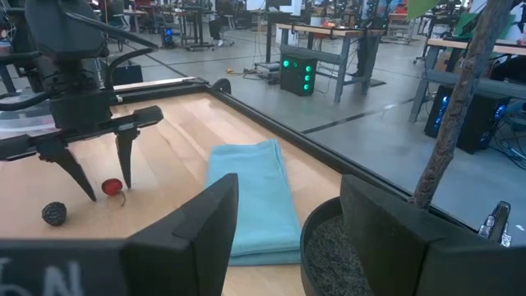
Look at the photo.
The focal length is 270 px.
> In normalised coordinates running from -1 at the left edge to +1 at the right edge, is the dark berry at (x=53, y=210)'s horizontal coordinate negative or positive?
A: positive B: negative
B: negative
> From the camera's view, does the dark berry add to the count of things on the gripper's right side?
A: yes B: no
B: no
